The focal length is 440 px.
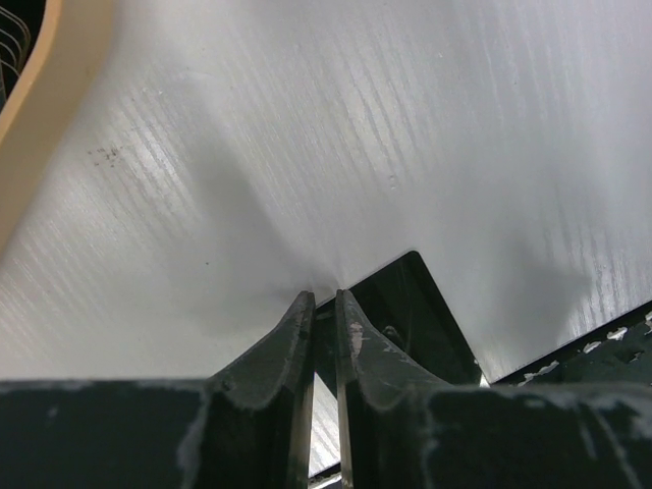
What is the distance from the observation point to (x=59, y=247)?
132 mm

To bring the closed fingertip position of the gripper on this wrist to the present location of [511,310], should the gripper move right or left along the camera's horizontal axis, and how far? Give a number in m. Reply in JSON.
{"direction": "right", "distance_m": 0.073}

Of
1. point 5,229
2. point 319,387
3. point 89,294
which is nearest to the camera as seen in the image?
point 5,229

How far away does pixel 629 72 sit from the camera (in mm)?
147

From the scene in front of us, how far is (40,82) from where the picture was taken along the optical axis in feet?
0.27

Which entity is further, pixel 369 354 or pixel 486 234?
pixel 486 234

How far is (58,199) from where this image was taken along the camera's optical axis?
0.13m

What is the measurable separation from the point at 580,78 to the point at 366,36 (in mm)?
75

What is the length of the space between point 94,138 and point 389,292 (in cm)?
10.5

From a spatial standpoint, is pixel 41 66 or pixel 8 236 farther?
pixel 8 236

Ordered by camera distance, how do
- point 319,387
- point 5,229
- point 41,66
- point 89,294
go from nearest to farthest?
1. point 41,66
2. point 5,229
3. point 89,294
4. point 319,387

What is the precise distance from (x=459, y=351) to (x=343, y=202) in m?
0.08

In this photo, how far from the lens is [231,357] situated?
0.15 meters

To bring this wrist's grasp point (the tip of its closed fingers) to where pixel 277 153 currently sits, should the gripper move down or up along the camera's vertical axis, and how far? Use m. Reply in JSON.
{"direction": "up", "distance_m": 0.047}

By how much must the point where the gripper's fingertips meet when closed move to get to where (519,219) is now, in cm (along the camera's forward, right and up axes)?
(0.8, 7.0, 2.8)

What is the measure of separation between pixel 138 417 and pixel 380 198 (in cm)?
12.1

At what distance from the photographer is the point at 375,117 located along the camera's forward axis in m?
0.14

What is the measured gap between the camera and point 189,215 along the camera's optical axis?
136 mm

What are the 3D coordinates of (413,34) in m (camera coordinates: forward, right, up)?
(0.131, 0.026, 0.063)

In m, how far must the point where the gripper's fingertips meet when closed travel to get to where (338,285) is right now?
0.008

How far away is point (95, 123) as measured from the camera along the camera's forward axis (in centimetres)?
12.3

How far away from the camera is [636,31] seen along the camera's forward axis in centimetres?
14.3

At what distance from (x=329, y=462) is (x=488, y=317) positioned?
0.09 meters

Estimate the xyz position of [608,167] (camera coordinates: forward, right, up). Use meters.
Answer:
(0.157, 0.102, 0.028)

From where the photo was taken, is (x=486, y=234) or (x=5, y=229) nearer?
(x=5, y=229)

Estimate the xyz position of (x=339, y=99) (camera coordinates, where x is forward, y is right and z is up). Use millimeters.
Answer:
(133, 4, 44)

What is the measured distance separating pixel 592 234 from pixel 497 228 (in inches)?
1.60
